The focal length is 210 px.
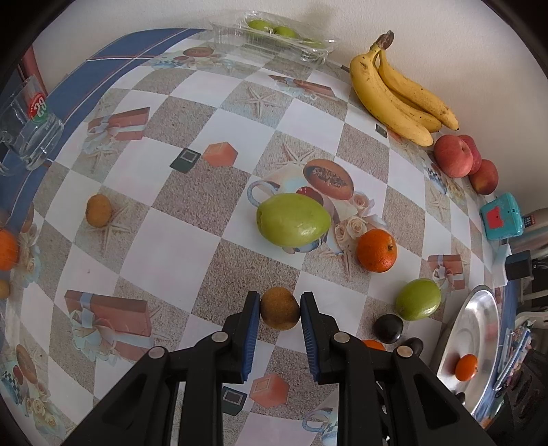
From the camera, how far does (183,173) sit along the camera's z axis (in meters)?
0.161

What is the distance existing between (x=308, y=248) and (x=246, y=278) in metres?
0.055

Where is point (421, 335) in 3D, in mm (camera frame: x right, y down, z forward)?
(159, 103, 174)

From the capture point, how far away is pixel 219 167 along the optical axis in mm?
170

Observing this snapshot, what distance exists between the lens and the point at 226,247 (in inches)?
6.11

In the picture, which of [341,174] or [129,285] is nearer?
[129,285]

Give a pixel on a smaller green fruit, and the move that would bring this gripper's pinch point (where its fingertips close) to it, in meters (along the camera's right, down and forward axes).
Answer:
(418, 298), offset (0.122, 0.015, 0.017)

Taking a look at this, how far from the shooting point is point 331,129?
0.684 feet

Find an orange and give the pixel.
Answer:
[7,244]

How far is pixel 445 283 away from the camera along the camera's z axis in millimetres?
198

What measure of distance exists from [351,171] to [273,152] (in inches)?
3.25

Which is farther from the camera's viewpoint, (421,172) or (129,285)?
(421,172)

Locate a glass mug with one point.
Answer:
(29, 134)

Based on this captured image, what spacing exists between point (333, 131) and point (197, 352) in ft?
0.777

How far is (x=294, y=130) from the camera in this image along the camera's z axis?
0.644 ft

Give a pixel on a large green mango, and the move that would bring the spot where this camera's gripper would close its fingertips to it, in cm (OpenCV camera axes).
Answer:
(294, 220), offset (1.1, -4.8, 0.6)

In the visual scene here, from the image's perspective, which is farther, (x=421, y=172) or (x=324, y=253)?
(x=421, y=172)

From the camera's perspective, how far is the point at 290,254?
16.5 cm

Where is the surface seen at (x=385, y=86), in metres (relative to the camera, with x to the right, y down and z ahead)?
(0.163, -0.233, 0.224)

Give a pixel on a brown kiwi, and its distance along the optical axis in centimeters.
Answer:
(279, 308), 11.6 centimeters

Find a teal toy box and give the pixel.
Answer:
[502,220]

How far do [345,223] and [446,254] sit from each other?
164 millimetres

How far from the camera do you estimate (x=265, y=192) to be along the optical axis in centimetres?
17.3
